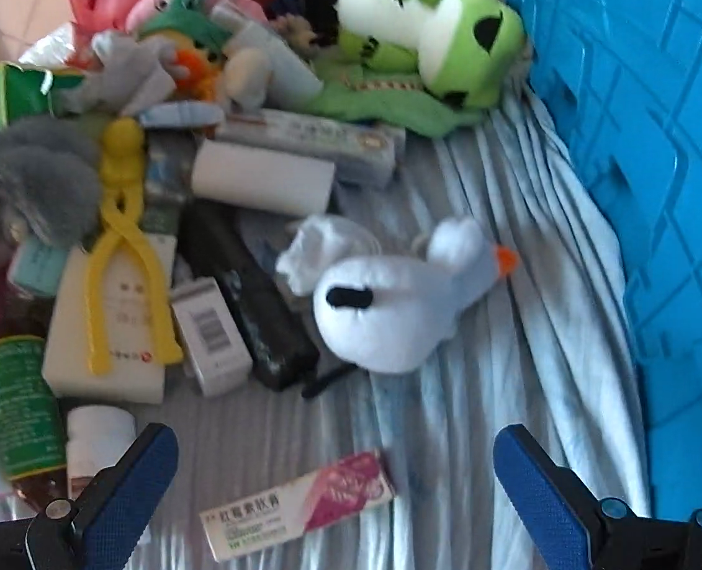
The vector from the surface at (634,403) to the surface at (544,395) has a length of 6.0 cm.
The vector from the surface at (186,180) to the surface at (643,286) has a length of 29.8 cm.
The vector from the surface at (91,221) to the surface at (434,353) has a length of 23.6 cm.
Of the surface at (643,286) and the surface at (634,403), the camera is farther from the surface at (634,403).
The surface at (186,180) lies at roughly 26.2 cm from the camera.
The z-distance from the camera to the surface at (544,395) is 19.9 cm.
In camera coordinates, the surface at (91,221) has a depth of 20.9 cm.
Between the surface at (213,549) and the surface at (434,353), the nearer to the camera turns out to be the surface at (213,549).
